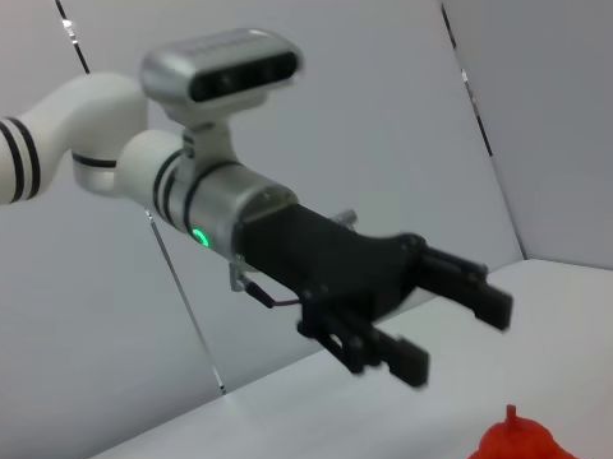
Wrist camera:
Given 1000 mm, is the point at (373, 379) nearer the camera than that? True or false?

True

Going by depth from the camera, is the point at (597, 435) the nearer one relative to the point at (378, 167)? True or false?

True

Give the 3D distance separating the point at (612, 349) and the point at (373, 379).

228 mm

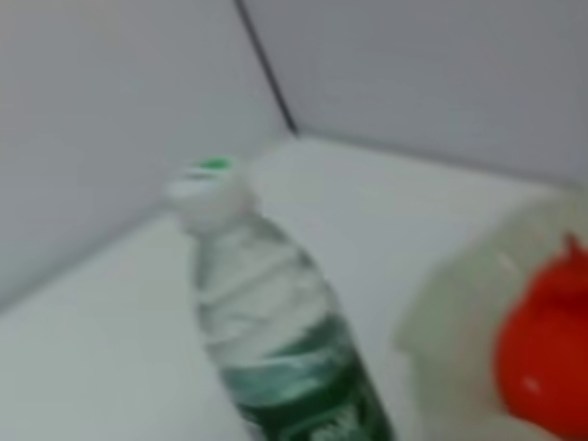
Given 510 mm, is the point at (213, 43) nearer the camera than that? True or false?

False

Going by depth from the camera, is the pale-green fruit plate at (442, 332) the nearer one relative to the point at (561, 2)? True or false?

True

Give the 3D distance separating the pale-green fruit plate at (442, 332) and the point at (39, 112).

481 mm

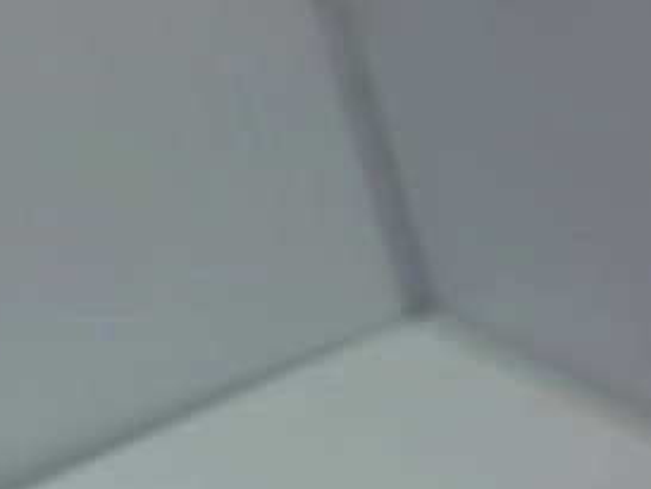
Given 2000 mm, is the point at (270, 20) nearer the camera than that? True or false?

True

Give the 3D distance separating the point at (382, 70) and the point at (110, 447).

308 mm

